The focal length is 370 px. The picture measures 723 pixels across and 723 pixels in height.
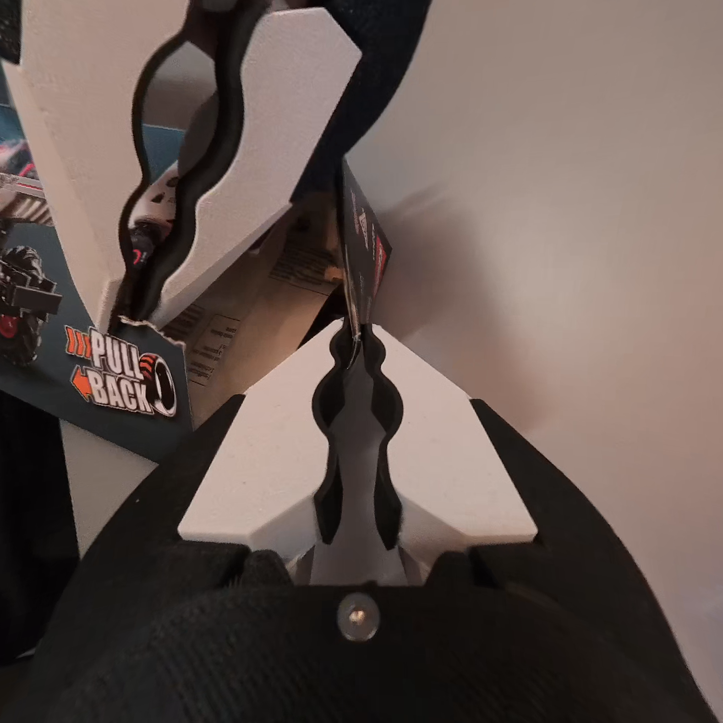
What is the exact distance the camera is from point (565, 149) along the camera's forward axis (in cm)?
20.1

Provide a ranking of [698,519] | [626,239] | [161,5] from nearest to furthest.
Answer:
[161,5] < [698,519] < [626,239]

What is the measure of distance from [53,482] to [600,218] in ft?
1.283

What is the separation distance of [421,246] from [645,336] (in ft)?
0.392

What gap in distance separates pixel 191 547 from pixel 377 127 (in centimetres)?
25.8

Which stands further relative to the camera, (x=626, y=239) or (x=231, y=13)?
(x=626, y=239)

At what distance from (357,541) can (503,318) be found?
14.0 cm

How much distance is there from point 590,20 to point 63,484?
1.493 feet

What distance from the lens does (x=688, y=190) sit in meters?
0.180

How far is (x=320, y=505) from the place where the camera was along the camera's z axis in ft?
0.230

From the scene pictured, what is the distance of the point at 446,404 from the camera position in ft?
0.303

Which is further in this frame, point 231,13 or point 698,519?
point 698,519

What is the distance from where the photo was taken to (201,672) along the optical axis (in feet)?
0.146

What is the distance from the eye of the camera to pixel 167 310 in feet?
0.356

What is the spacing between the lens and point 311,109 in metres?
0.094

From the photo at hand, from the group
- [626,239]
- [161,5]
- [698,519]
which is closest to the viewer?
[161,5]

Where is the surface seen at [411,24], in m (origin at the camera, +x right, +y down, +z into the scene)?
(0.013, -0.086, 0.094)

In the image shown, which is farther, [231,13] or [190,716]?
[231,13]

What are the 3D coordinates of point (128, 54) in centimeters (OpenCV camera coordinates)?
(-4.7, -6.1, 7.3)

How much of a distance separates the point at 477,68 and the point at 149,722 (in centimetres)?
30.2

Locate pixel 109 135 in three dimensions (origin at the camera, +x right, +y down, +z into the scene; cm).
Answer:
(-5.4, -4.8, 7.9)

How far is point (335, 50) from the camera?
0.293 feet

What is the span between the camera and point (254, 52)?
3.25 inches
